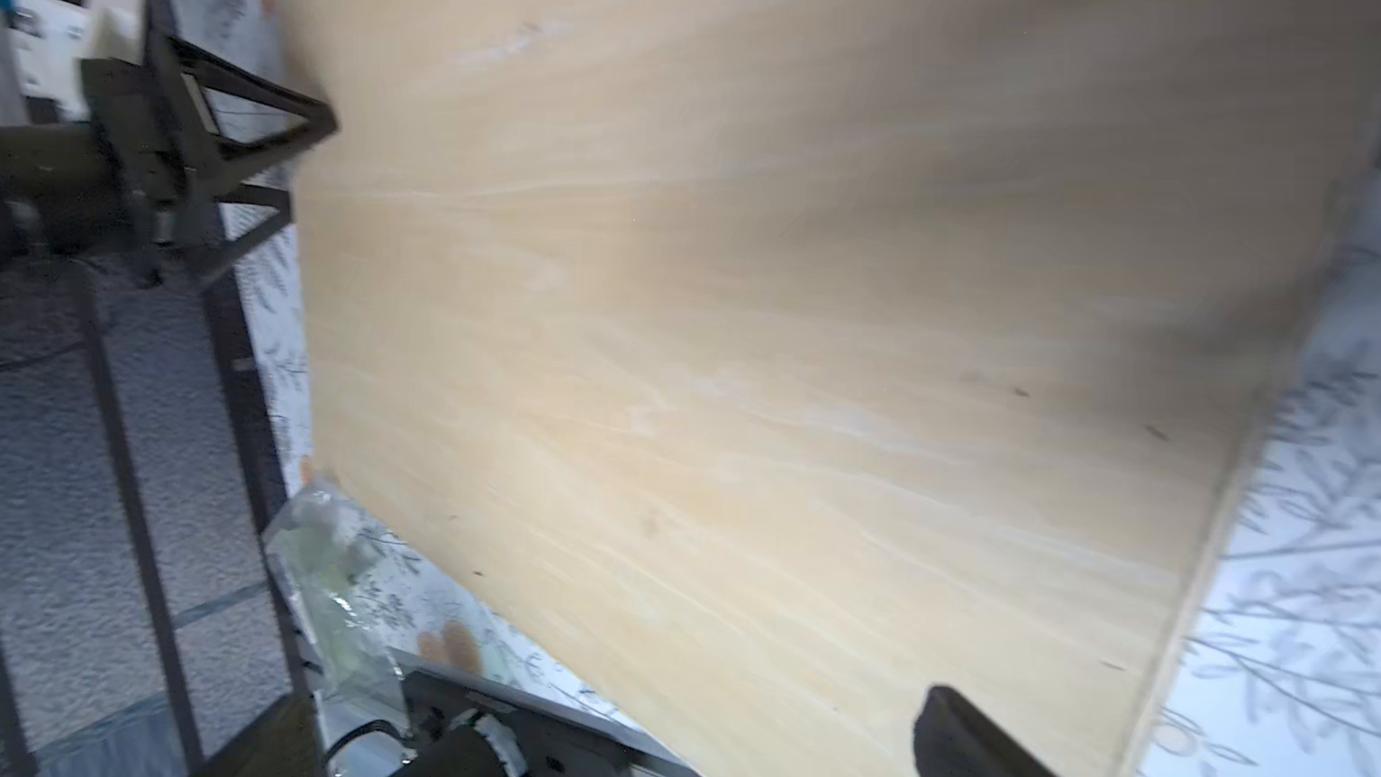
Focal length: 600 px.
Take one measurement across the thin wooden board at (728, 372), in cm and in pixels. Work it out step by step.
True size ≈ 45.2 cm
Edge pixels: (311, 372), (1271, 372)
Size in the image = 1271 - 311 = 960 px
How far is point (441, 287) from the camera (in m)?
0.311
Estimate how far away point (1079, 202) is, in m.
0.139
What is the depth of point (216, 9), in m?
0.448
